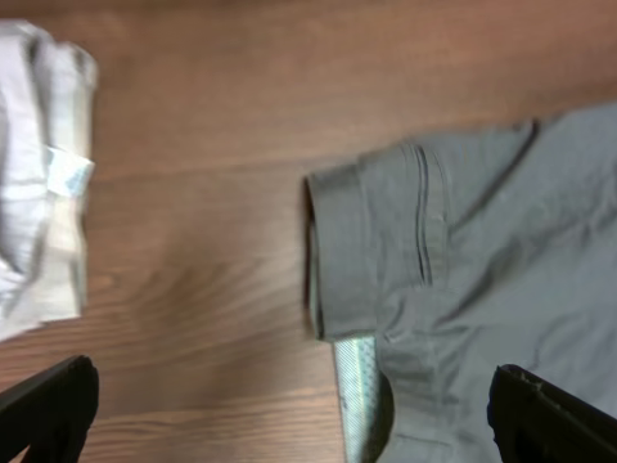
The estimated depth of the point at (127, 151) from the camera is 38 centimeters.
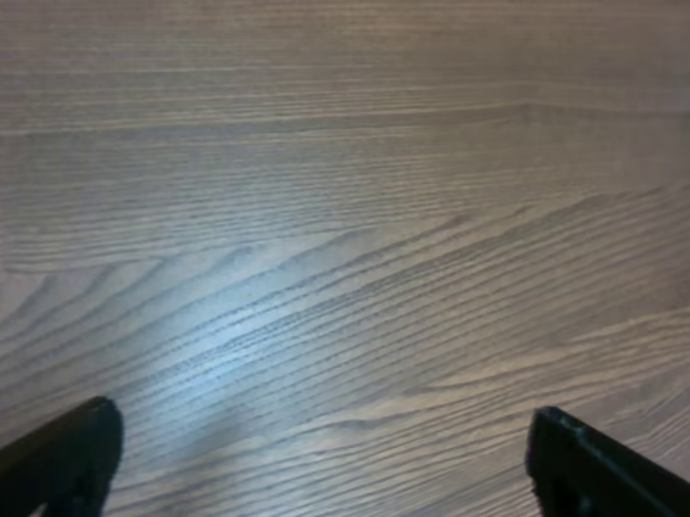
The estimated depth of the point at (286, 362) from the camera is 30 centimeters.
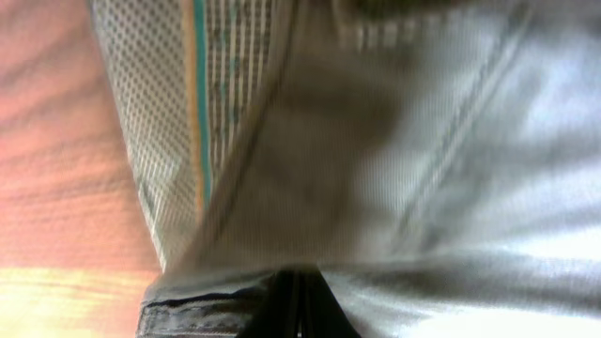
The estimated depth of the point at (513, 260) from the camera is 9 centimeters.
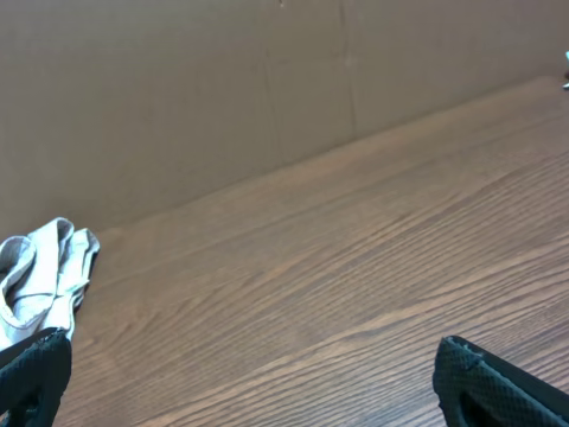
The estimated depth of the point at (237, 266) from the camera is 43 centimeters.
